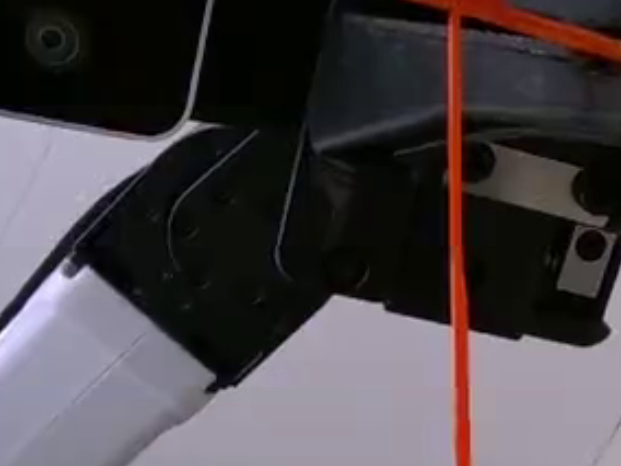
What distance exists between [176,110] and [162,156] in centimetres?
9.0

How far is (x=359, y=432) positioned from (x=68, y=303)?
2.053ft

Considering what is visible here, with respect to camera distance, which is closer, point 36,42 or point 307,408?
point 36,42

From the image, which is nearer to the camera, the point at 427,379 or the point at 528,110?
the point at 528,110

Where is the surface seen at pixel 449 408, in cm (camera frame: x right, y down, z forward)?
(13.7, 17.3, 83.3)

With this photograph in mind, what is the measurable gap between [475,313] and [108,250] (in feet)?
0.383

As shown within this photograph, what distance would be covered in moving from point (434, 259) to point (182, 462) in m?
0.755

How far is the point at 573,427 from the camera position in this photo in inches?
32.44

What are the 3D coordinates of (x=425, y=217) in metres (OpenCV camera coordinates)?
(0.020, -0.003, 0.149)

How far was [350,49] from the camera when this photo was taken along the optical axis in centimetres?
12.7

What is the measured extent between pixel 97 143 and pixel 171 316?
23.97 inches

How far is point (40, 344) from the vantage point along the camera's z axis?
0.259 m

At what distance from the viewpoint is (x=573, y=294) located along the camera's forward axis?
165mm

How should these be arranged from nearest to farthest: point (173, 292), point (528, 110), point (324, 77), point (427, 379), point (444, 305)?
point (528, 110) → point (324, 77) → point (444, 305) → point (173, 292) → point (427, 379)

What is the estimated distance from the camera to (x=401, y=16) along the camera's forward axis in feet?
0.432

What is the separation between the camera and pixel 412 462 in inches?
33.13

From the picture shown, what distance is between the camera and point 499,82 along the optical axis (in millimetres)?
98

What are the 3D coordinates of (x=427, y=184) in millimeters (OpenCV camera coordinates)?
(20, -8, 144)

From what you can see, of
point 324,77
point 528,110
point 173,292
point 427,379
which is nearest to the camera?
point 528,110

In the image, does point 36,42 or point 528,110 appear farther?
point 36,42

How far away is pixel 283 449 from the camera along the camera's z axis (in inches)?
33.47

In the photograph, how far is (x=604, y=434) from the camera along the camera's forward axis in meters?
0.821

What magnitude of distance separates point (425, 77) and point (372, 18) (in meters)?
0.019
